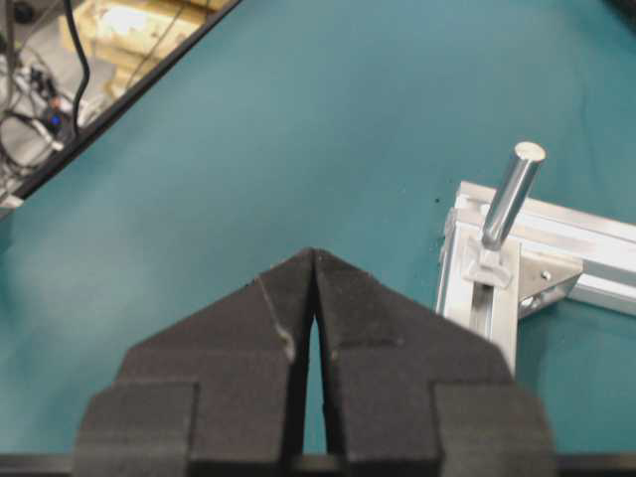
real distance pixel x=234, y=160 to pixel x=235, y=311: 27.4 cm
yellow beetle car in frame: 0
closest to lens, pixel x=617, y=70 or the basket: no basket visible
